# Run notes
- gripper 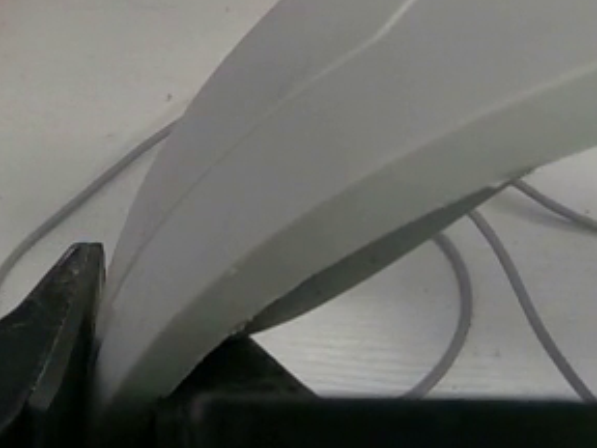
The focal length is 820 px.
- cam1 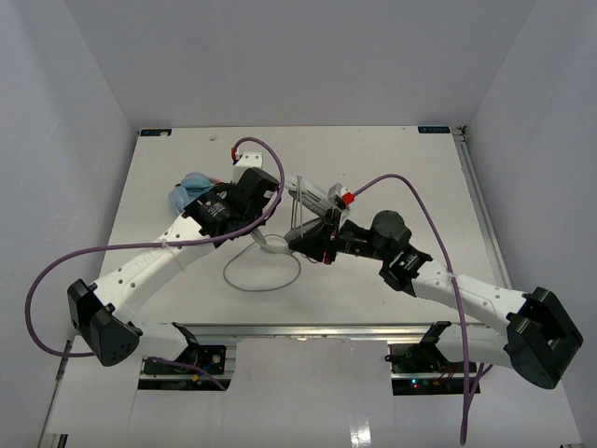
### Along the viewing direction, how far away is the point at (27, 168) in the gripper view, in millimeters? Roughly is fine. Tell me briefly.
About 352 mm from the camera.

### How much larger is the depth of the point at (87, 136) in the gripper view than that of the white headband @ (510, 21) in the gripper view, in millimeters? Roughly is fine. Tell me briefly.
About 288 mm.

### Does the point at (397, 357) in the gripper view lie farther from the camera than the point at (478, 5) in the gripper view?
Yes.

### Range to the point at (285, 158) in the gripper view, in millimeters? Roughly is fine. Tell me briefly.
Maybe 73 mm.

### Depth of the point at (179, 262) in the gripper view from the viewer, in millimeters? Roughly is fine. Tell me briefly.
Somewhere near 79 mm.

